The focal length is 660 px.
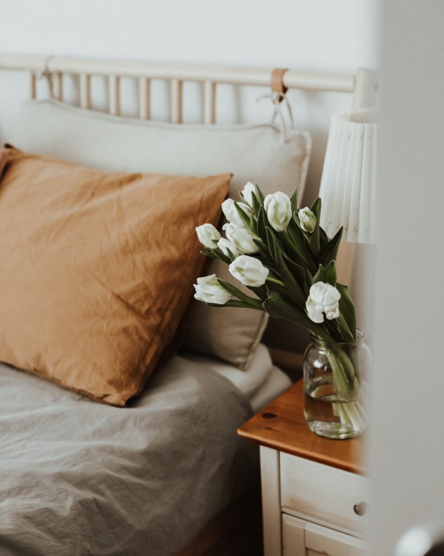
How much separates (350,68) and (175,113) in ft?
1.44

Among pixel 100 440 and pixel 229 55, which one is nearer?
pixel 100 440

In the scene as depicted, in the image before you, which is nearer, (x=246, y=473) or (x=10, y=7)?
(x=246, y=473)

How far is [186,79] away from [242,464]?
90cm

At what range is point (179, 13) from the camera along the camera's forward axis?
1.67m

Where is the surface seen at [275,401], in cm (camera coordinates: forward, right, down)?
(127, 10, 24)

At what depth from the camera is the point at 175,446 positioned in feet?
3.75

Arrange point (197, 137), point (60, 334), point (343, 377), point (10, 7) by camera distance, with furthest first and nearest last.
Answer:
point (10, 7) > point (197, 137) > point (60, 334) > point (343, 377)

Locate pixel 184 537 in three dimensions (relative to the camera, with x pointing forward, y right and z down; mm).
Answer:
(1113, -64, 439)

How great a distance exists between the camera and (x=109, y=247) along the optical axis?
1.28 m

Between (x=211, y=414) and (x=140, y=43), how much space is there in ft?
3.46

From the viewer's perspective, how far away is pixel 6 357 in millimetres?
1318

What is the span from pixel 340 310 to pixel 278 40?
0.78m

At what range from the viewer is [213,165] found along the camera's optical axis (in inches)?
55.5

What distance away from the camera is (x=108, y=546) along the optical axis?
0.99 meters

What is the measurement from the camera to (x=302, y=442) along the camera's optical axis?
3.65 feet

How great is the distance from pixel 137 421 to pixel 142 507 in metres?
0.15

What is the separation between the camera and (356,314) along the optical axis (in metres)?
1.22

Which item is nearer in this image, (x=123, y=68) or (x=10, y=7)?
(x=123, y=68)

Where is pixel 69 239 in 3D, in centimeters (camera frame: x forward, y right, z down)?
(132, -31, -8)

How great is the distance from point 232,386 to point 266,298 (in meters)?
0.34

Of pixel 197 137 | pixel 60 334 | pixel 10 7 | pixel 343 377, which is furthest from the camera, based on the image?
pixel 10 7

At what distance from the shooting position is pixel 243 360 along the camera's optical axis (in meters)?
1.37
